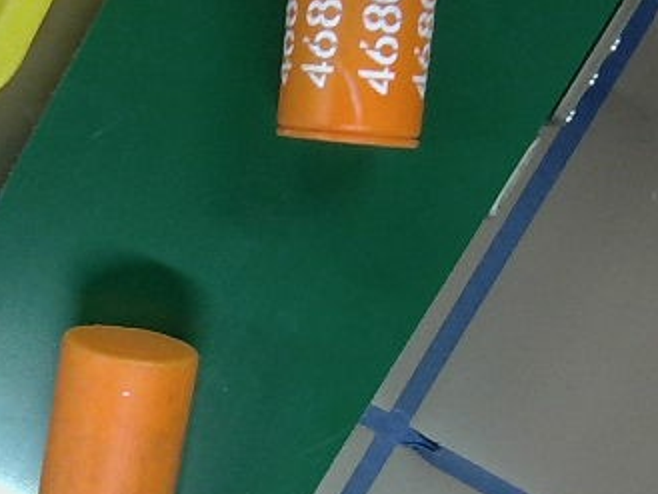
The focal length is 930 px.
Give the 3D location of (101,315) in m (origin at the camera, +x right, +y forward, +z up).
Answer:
(-0.080, 0.320, -0.024)

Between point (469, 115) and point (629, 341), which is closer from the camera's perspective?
point (469, 115)

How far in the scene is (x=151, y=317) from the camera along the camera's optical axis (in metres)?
0.322

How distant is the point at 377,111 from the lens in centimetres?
28.0

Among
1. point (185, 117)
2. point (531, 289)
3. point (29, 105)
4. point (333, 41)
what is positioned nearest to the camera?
point (333, 41)

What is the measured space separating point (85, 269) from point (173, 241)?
1.26 inches

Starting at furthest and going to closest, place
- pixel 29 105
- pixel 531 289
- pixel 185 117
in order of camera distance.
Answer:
pixel 531 289, pixel 29 105, pixel 185 117

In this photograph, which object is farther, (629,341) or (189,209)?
(629,341)

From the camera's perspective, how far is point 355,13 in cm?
27.7

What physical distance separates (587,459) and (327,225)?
0.179 m

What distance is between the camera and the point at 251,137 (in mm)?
317

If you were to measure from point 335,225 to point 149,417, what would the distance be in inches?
3.58

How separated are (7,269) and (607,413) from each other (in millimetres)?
262

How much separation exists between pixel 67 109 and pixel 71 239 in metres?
0.044

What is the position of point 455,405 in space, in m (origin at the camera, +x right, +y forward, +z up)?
(0.054, 0.407, -0.069)

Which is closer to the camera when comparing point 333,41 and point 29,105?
point 333,41

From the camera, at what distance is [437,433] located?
407mm

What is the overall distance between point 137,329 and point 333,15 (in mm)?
126

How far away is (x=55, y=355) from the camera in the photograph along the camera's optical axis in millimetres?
320

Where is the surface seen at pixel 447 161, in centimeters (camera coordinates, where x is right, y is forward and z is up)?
(4.0, 32.4, 2.9)

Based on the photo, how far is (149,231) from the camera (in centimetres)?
31.7

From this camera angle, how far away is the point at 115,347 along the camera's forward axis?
0.298m

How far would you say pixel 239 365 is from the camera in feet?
1.071
